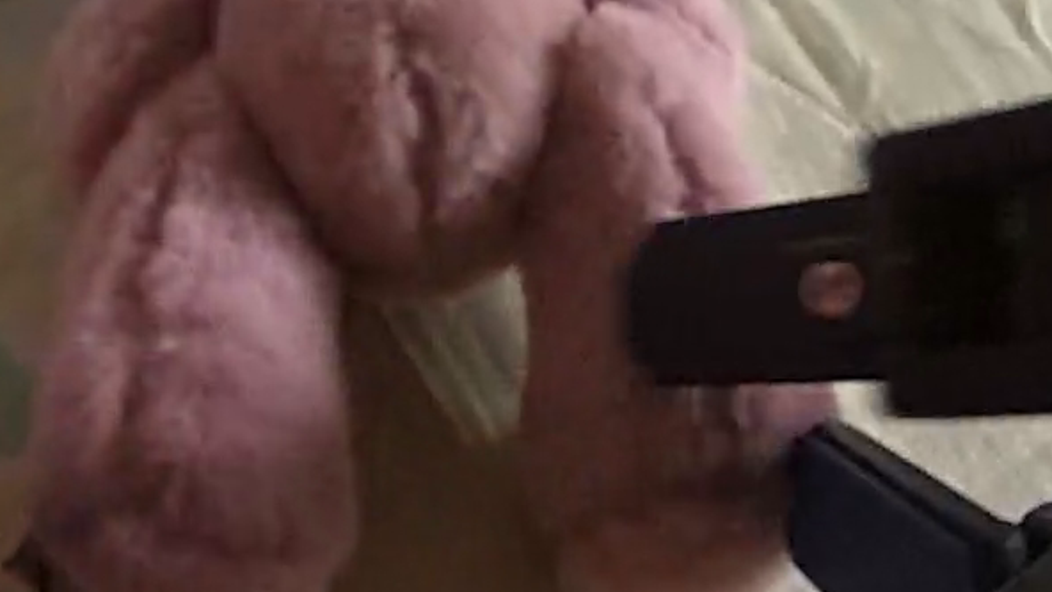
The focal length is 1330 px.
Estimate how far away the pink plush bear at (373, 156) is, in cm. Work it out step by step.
True span ≈ 9.2 cm
Edges: (55, 130), (760, 188)
Apparent span = √((760 - 55)² + (188 - 130)²) = 707 px
Distance from the camera = focal length × true span / apparent span = 1330 × 9.2 / 707 = 17.3 cm
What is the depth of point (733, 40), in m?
0.19
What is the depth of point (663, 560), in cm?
14.5
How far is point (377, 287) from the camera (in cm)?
16.9
